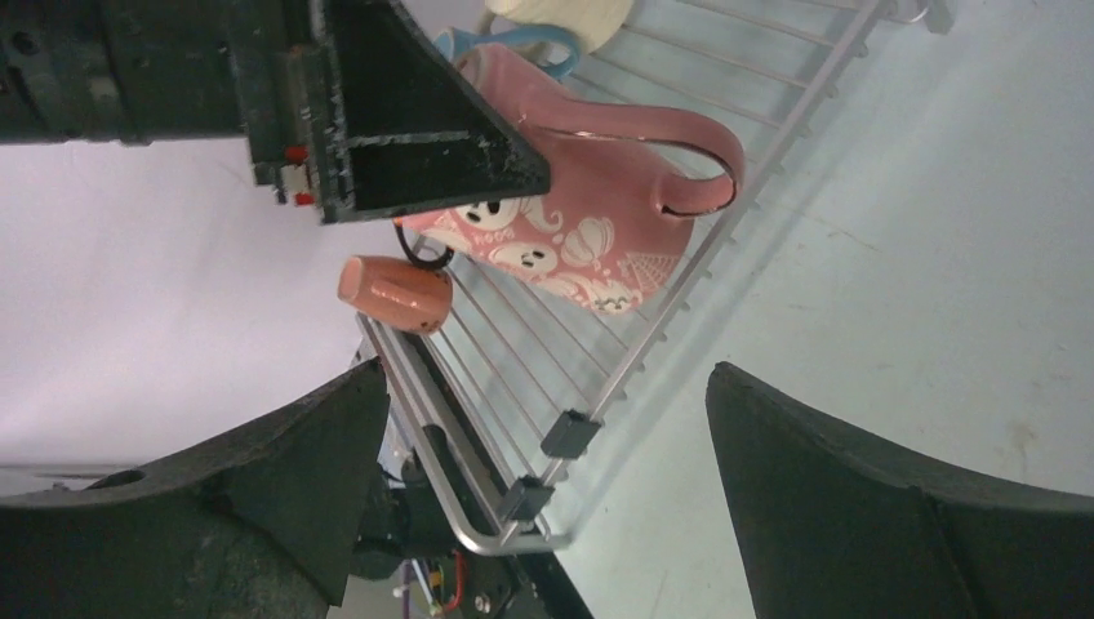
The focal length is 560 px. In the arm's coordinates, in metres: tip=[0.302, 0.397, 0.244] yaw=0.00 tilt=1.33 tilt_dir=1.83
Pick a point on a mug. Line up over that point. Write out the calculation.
Mug: at (400, 293)
Going straight down, the gripper lands at: (851, 435)
Error right in the picture ≈ -0.313 m
Error up in the picture ≈ 0.137 m
Picture right, in the arm's axes = (cos(yaw), sin(yaw)) = (cos(0.00), sin(0.00)) = (1.000, 0.000)
Picture up, in the arm's axes = (-sin(yaw), cos(yaw)) = (0.000, 1.000)
Move = error right * picture right + error up * picture up = -0.313 * (1.000, 0.000) + 0.137 * (0.000, 1.000) = (-0.313, 0.137) m
Goal = tip + move = (0.302, 0.397) + (-0.313, 0.137) = (-0.011, 0.534) m
Distance to move = sqrt((-0.313)^2 + 0.137^2) = 0.342 m
Lined up to begin with (within 0.02 m)? 0.342 >= 0.02, so no
